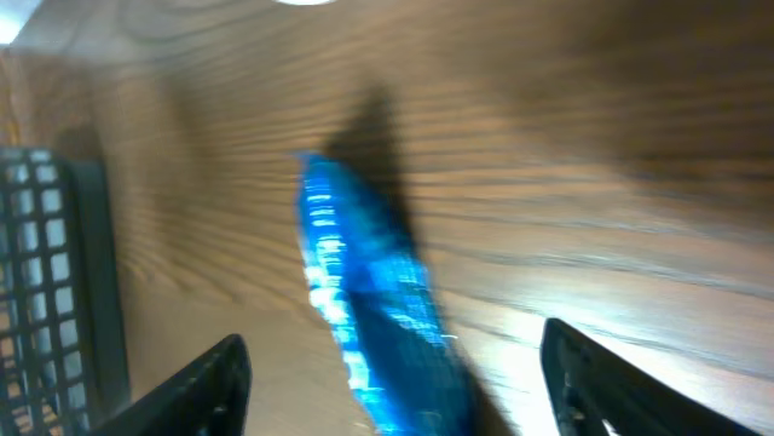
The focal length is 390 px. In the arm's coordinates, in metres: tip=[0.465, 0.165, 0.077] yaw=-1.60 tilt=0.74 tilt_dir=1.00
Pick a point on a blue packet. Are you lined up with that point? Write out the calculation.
Blue packet: pixel (367, 273)
Spot straight below the gripper: (510, 290)
Offset right in the picture ≈ -0.055 m
Offset up in the picture ≈ 0.003 m
Picture right, in the arm's axes = (cos(yaw), sin(yaw)) = (cos(-1.60), sin(-1.60)) = (-0.029, -1.000)
Picture up, in the arm's axes = (-sin(yaw), cos(yaw)) = (1.000, -0.029)
Move = offset right × picture right + offset up × picture up = -0.055 × (-0.029, -1.000) + 0.003 × (1.000, -0.029) = (0.005, 0.055) m
Target = tip + move = (0.465, 0.165) + (0.005, 0.055) = (0.470, 0.220) m
Distance to move = √(0.005² + 0.055²) = 0.055 m
Lined up (within 0.02 m)? 0.055 ≥ 0.02, so no
